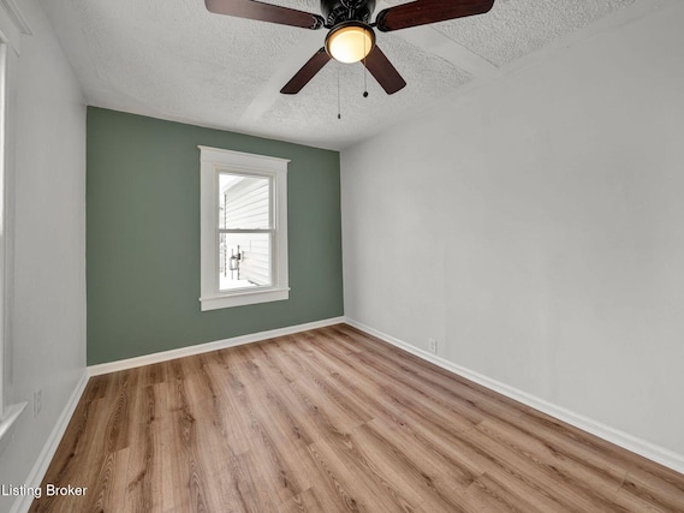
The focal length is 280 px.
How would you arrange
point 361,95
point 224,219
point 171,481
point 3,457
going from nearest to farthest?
point 3,457
point 171,481
point 361,95
point 224,219

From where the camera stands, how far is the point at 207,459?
5.45 feet

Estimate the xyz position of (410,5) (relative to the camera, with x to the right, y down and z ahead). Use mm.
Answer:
(300, -1106, 1241)

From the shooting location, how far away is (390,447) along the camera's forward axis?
5.82 feet

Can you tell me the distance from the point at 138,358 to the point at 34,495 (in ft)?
5.26

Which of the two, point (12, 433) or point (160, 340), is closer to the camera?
point (12, 433)

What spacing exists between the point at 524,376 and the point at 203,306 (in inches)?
128

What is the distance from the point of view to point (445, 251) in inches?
111

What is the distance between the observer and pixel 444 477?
61.1 inches

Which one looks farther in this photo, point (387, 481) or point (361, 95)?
point (361, 95)

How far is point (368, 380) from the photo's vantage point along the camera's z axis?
8.56 feet

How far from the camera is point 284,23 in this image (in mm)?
1322

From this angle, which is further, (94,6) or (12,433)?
(94,6)

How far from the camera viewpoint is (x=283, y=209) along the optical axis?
380 cm

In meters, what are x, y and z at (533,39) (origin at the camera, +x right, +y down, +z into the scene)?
(1.25, -1.43, 1.86)

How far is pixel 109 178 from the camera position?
9.08 ft

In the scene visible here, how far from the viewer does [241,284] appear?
3763 mm

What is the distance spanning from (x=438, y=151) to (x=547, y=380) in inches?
85.9

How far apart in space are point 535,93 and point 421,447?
104 inches

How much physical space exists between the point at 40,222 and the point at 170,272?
1549 millimetres

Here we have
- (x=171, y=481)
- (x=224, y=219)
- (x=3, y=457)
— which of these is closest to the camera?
(x=3, y=457)

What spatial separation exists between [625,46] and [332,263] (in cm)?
344

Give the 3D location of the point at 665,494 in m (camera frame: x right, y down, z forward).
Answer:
(1.65, 1.21, 1.46)
